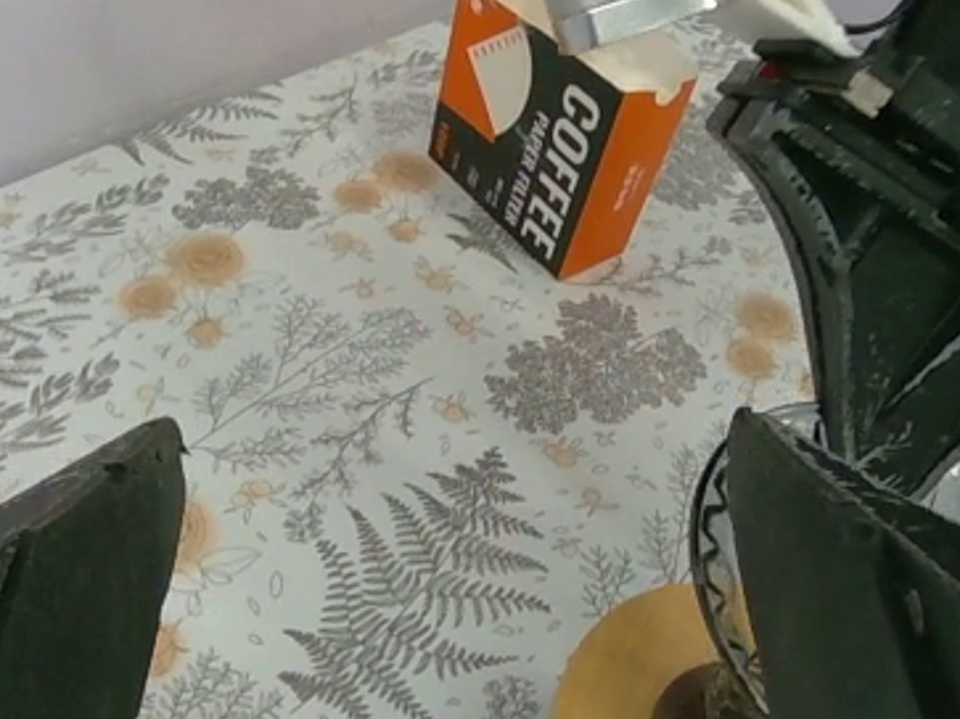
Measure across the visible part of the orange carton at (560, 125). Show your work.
Real size ~ 14.3 cm
Edge pixels: (443, 74), (659, 169)
Apparent size = sqrt((659 - 443)**2 + (169 - 74)**2) = 236 px
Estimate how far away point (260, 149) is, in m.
0.644
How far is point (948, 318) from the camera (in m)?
0.261
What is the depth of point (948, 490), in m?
0.280
